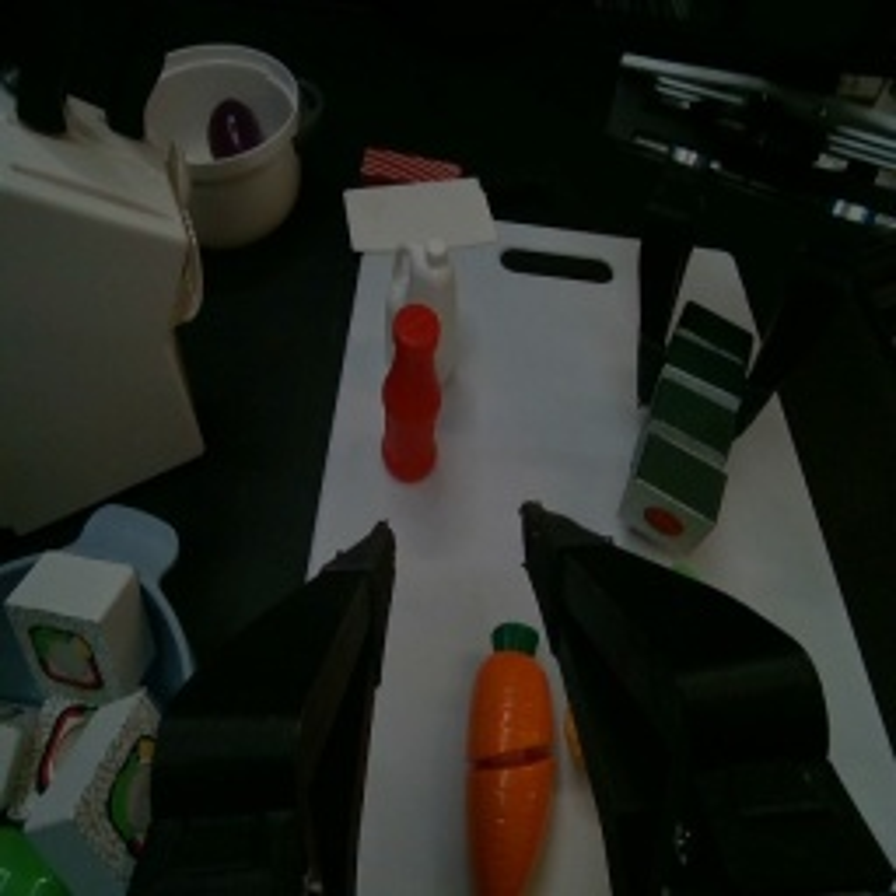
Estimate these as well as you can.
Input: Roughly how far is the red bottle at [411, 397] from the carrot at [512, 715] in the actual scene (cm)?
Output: 12.2 cm
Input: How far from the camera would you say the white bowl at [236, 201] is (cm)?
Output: 36.9 cm
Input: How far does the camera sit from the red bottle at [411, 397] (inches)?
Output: 10.8 in
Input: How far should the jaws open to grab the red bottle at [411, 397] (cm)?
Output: 2.9 cm
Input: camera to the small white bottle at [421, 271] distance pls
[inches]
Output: 11.7 in
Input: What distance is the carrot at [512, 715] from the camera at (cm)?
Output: 22.2 cm
